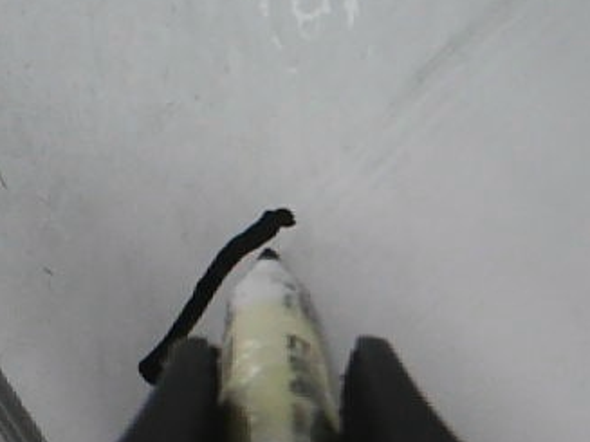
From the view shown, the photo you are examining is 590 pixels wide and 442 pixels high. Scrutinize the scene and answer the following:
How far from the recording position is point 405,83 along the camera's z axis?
0.17 m

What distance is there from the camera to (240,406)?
11.4 cm

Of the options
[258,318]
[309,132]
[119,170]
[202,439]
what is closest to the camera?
[202,439]

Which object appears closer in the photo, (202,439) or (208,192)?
(202,439)

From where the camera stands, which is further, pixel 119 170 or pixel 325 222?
pixel 119 170

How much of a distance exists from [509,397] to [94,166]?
0.11 meters

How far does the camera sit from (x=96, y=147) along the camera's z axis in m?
0.21

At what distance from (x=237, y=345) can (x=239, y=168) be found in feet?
0.22

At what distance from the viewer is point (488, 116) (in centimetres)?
16.4

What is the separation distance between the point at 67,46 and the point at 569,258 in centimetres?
12.6

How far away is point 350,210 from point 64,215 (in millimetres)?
75

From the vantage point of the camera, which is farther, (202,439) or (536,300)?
(536,300)

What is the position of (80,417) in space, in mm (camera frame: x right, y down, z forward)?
(-50, 46, 209)

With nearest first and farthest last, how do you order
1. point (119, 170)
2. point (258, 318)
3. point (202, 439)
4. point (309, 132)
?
point (202, 439) < point (258, 318) < point (309, 132) < point (119, 170)

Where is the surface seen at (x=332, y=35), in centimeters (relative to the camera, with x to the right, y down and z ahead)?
(0.8, -3.8, 17.9)

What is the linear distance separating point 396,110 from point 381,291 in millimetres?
36

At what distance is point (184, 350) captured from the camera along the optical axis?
0.362ft

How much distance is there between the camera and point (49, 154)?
21.3 cm

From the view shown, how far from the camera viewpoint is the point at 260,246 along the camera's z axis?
0.19 meters

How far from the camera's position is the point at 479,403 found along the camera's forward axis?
6.53 inches

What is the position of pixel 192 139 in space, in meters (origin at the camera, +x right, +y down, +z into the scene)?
(-0.023, -0.018, 0.194)

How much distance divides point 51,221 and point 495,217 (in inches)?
4.24

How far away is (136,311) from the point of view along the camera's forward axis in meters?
0.20
